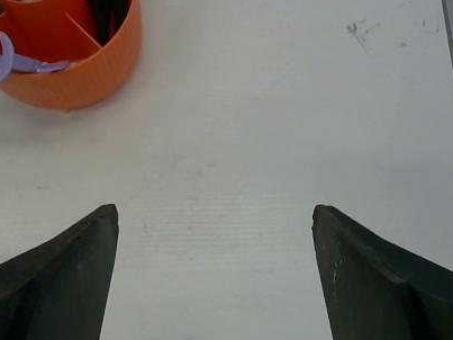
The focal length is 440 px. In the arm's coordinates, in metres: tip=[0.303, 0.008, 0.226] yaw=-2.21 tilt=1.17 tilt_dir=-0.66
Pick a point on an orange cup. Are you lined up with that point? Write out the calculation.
Orange cup: pixel (52, 27)
Where the gripper would land, going straight down: (199, 266)
Gap right in the image ≈ -0.114 m
Gap up in the image ≈ 0.167 m
Image right, in the arm's axes = (cos(yaw), sin(yaw)) = (cos(-2.21), sin(-2.21)) = (-0.597, -0.803)
Image up, in the arm's axes = (-sin(yaw), cos(yaw)) = (0.803, -0.597)
Move = gap right × image right + gap up × image up = -0.114 × (-0.597, -0.803) + 0.167 × (0.803, -0.597) = (0.202, -0.008) m
Goal = tip + move = (0.303, 0.008) + (0.202, -0.008) = (0.505, 0.000) m
Length of the move = √(0.202² + (-0.008)²) = 0.202 m
Lined up (within 0.02 m)? 0.202 ≥ 0.02, so no
